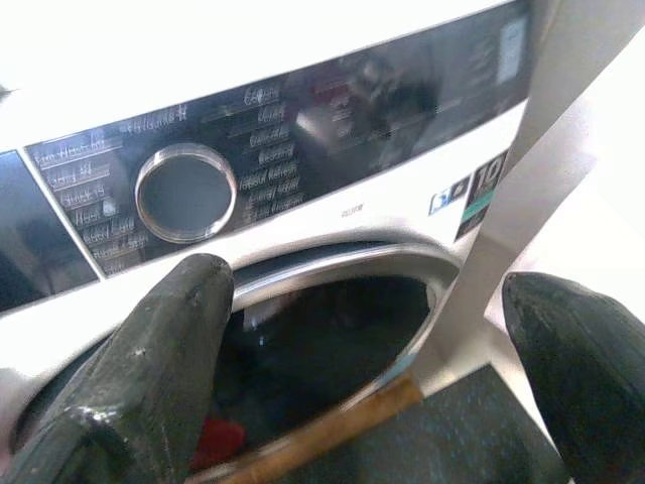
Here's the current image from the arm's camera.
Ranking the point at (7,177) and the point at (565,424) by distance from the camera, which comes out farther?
point at (7,177)
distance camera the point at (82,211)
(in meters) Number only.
0.172
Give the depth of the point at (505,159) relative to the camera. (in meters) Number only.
0.343
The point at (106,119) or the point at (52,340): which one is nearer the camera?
point at (106,119)
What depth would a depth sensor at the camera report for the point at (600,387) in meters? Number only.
0.066
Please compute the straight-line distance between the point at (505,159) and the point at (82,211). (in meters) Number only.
0.312
